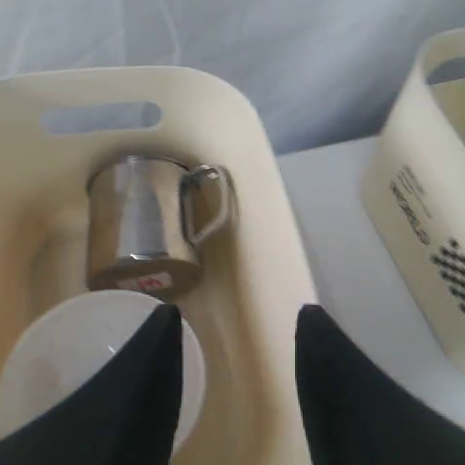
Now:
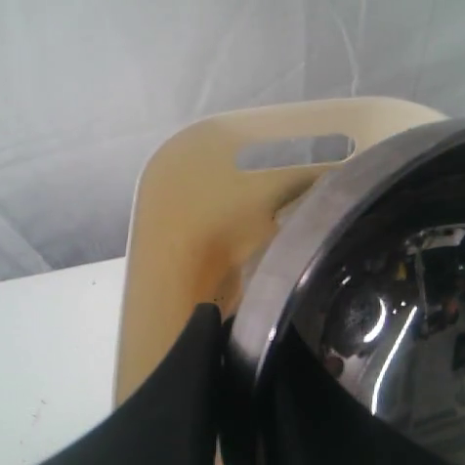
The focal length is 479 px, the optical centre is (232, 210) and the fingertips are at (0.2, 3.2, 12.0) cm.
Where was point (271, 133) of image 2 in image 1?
[78, 96]
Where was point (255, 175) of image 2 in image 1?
[67, 139]
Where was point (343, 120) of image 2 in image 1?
[150, 87]
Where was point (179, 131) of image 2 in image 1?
out of view
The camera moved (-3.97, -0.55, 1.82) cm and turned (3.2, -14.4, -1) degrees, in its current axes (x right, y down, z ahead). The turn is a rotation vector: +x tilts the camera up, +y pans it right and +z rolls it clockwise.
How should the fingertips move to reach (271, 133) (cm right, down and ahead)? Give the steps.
Match in image 1: (78, 96)
Lens distortion: small
Without the rotation = (78, 96) rotated by (-3.2, 14.4, 1) degrees = (206, 127)
Disparity in x = 206 - 271 = -65 px
Pixels from centre = 206 - 232 = -26 px
Depth = (focal length * move right - pixels from centre * move ahead) / disparity = (479 * (-3.97) - (-26) * 1.82) / (-65) = (-1901.63 - (-47.32)) / (-65) = -1854.31 / (-65) = 28.5 cm
Right of the camera = (x - centre x) * depth / focal length = (271 - 232) * 28.5 / 479 = 2.3 cm
Down from the camera = (y - centre y) * depth / focal length = (133 - 210) * 28.5 / 479 = -4.6 cm
From the fingertips = (right, down, depth) - fingertips = (2.3, -4.6, 28.5) - (0.2, 3.2, 12.0) = (2.1, -7.8, 16.5) cm
Would closing now pinch that exact spot? no
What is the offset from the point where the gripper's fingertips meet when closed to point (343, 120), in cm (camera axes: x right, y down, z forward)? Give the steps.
Match in image 1: (150, 87)
Lens distortion: small
Without the rotation = (150, 87) rotated by (-3.2, 14.4, 1) degrees = (273, 116)
Disparity in x = 273 - 343 = -70 px
Pixels from centre = 273 - 232 = 41 px
Depth = (focal length * move right - pixels from centre * move ahead) / disparity = (479 * (-3.97) - 41 * 1.82) / (-70) = (-1901.63 - 74.62) / (-70) = -1976.25 / (-70) = 28.2 cm
Right of the camera = (x - centre x) * depth / focal length = (343 - 232) * 28.2 / 479 = 6.5 cm
Down from the camera = (y - centre y) * depth / focal length = (120 - 210) * 28.2 / 479 = -5.3 cm
From the fingertips = (right, down, depth) - fingertips = (6.5, -5.3, 28.2) - (0.2, 3.2, 12.0) = (6.3, -8.5, 16.2) cm
Would closing now pinch that exact spot? no
